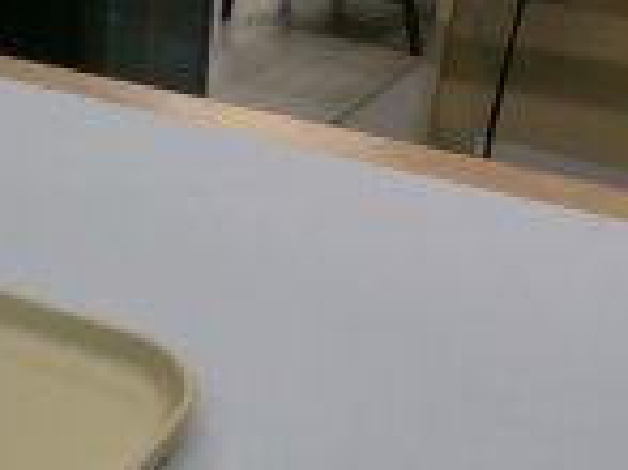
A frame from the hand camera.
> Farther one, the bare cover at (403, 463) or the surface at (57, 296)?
the surface at (57, 296)
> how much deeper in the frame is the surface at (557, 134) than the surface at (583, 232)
111.5cm
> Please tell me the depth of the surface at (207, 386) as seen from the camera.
29.2cm
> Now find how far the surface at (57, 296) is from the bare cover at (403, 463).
14.1cm
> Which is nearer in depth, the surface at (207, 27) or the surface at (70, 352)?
the surface at (70, 352)
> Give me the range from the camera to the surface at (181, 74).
204.0cm
